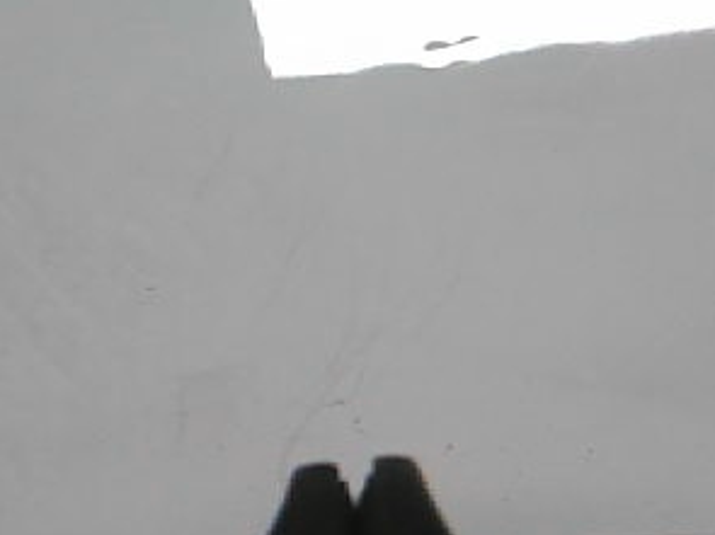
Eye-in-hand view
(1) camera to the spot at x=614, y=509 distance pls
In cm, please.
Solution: Roughly 28.0 cm.
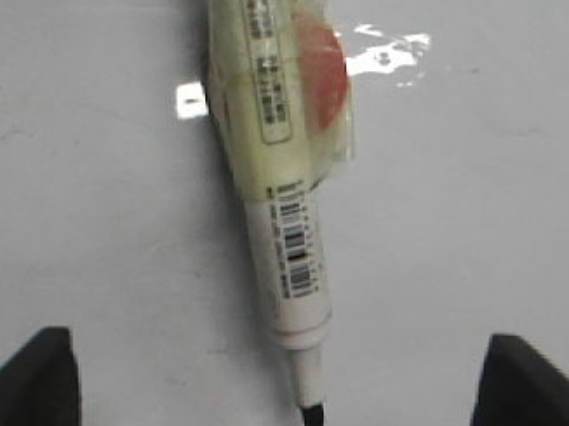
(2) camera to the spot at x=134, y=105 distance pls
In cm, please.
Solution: Roughly 18.5 cm.
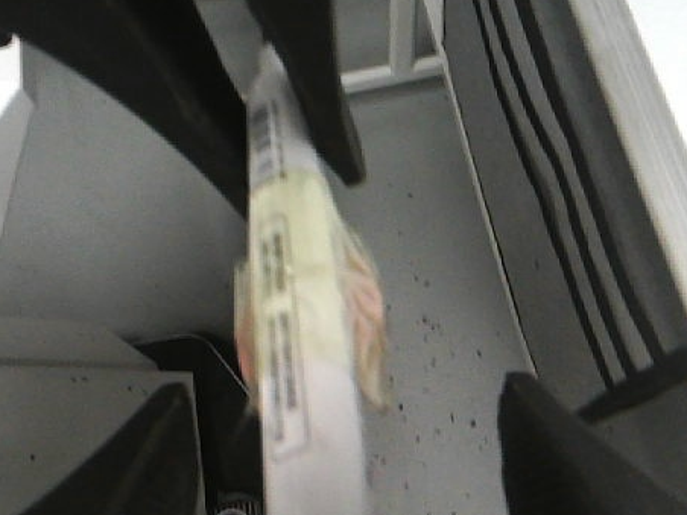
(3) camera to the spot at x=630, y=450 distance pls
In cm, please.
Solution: Roughly 50.0 cm.
